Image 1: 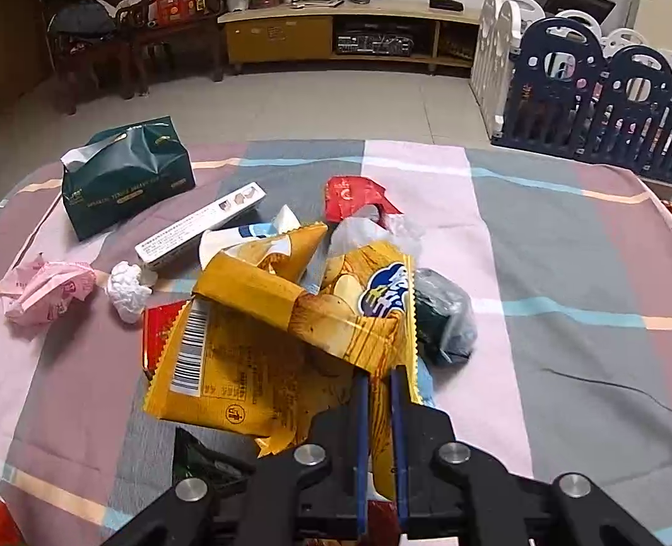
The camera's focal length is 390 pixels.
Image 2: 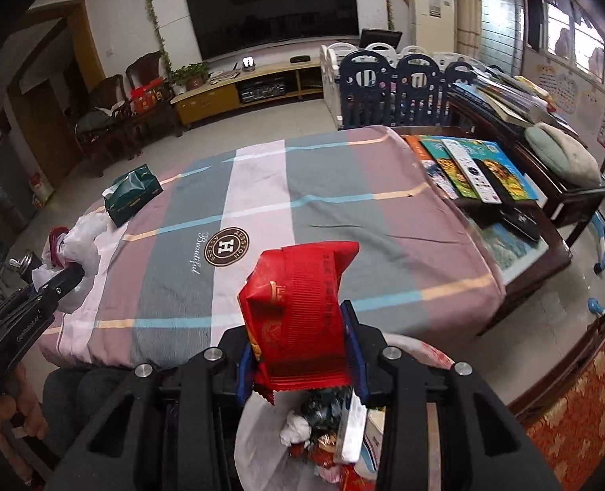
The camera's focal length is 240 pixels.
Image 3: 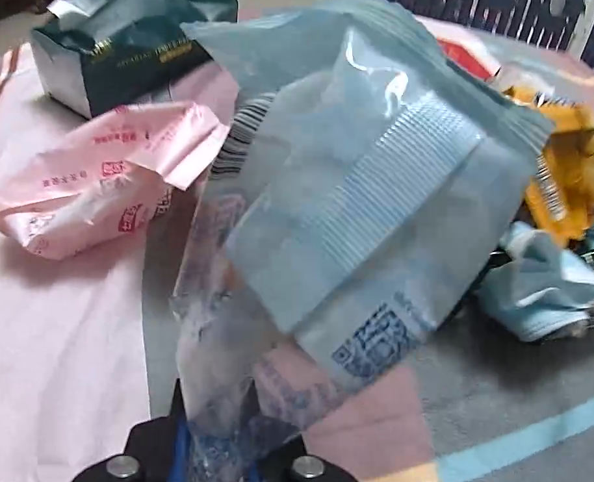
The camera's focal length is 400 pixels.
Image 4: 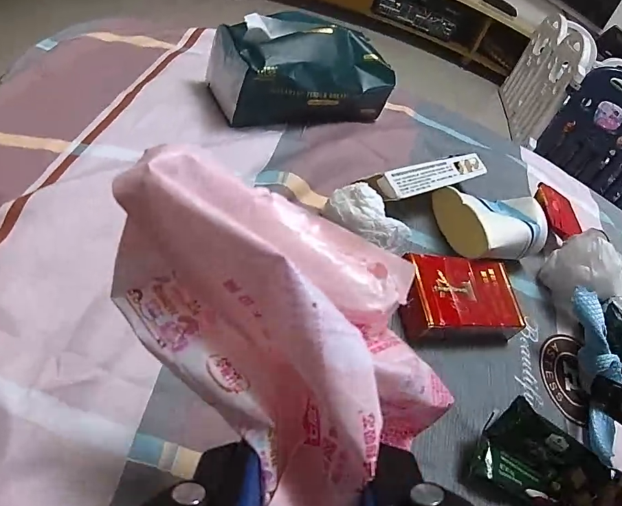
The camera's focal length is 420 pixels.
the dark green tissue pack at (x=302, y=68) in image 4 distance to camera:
33.3 cm.
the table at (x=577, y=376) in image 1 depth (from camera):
24.7 cm.
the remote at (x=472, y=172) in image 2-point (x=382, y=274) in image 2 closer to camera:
Point (x=382, y=274) in image 2.
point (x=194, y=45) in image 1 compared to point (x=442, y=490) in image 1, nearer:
Point (x=442, y=490) in image 1.
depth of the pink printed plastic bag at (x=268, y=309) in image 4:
8.8 cm.
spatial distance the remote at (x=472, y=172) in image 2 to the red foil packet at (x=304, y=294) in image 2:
45.4 cm.
